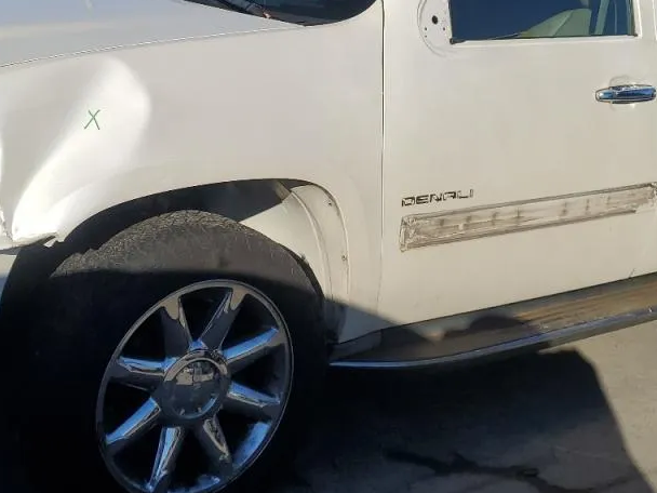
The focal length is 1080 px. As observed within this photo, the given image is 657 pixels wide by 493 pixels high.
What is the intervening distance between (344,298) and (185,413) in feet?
1.98

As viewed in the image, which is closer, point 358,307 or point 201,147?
point 201,147

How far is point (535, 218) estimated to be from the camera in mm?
3677

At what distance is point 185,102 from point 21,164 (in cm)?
46

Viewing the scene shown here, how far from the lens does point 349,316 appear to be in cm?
342

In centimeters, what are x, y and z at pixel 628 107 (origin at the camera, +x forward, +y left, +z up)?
(382, -107, 49)

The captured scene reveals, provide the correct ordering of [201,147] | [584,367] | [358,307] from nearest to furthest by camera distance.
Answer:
1. [201,147]
2. [358,307]
3. [584,367]

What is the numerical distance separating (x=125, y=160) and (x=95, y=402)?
0.64 meters

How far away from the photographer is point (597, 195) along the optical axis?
12.6ft

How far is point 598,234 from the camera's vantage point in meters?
3.92

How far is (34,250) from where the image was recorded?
284cm

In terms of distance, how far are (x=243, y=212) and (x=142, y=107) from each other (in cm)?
70

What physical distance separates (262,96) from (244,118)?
9 centimetres

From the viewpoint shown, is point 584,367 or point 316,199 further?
point 584,367

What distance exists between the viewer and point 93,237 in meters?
2.90

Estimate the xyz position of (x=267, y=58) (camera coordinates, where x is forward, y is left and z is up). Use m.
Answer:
(3.00, 0.17, 0.53)

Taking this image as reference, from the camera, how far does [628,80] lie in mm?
3807

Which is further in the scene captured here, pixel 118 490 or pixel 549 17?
pixel 549 17

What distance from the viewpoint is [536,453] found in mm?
3932

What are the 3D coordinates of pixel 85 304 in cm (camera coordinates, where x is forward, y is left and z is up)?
(281, 62, -15)

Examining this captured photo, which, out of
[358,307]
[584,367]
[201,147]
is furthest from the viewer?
[584,367]

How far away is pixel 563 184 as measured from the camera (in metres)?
3.69

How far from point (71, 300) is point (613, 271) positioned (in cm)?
216
